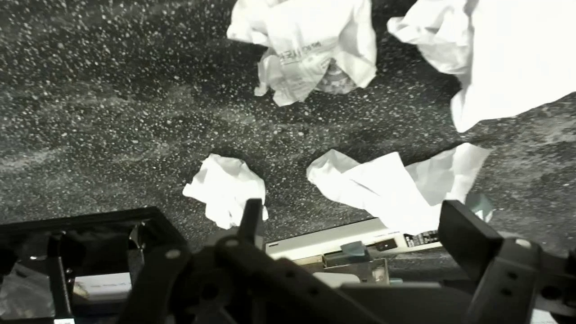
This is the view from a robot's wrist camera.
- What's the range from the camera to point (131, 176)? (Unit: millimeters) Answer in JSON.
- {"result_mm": 364}
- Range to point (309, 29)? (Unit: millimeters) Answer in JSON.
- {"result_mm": 194}
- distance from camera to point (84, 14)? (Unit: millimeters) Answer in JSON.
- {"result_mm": 228}
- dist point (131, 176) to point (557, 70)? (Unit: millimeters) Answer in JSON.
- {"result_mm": 389}
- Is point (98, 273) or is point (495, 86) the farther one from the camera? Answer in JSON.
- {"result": "point (98, 273)"}
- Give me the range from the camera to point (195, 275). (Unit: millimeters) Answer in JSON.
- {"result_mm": 108}
